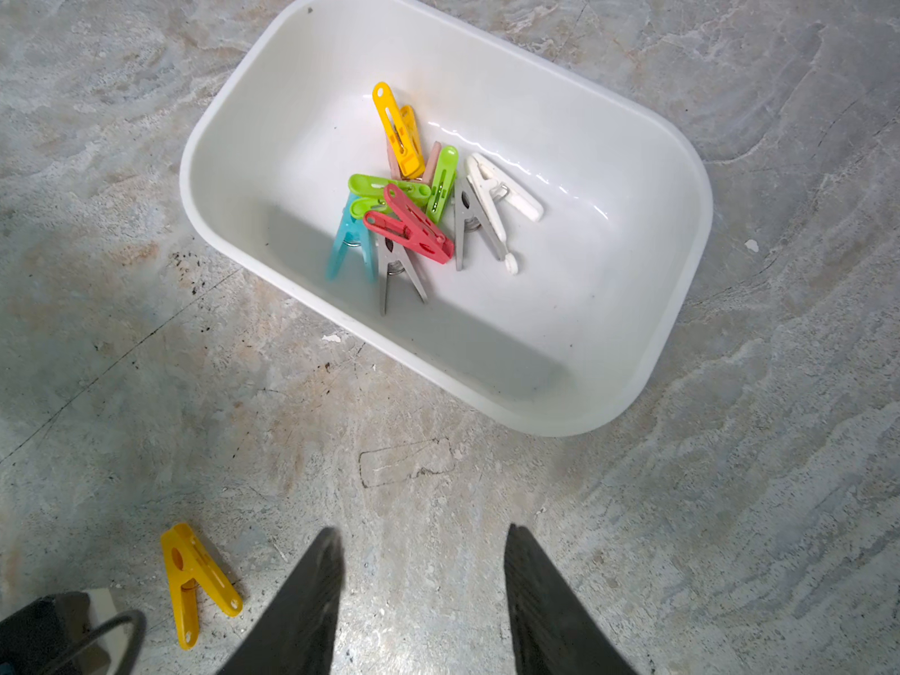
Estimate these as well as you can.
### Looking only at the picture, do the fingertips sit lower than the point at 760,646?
no

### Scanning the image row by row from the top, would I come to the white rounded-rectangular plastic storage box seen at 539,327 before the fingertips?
yes

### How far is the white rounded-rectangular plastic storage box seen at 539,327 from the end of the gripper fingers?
16.9 cm

